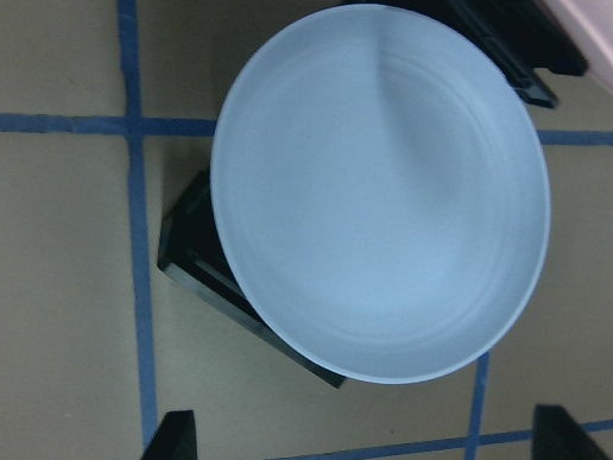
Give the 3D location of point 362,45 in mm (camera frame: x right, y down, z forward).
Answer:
(30, -99, 295)

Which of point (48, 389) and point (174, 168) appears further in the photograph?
point (48, 389)

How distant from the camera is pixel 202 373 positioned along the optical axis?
0.382 meters

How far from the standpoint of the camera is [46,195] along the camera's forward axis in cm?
32.0

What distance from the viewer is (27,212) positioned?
321 millimetres

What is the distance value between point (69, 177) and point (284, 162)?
0.123m

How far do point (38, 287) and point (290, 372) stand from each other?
0.570 feet

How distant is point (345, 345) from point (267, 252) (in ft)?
0.218

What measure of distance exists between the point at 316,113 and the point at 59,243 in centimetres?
16.8

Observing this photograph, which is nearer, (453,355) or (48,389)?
(453,355)

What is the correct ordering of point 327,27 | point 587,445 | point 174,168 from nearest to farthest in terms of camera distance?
point 587,445, point 327,27, point 174,168

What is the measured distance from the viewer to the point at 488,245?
33.4 centimetres

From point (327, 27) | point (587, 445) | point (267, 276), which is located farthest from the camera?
point (267, 276)

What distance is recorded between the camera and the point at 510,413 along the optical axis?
453mm

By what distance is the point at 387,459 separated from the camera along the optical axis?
1.449ft

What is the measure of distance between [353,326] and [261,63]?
0.153 metres

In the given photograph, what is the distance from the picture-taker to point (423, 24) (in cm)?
28.9

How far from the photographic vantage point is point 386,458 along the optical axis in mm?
441

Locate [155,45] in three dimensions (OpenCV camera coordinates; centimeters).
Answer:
(-8.3, -10.1, 30.6)

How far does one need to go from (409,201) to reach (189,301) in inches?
6.03

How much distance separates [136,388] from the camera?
0.372 meters

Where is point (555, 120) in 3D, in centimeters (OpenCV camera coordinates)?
(17.1, -7.5, 37.5)
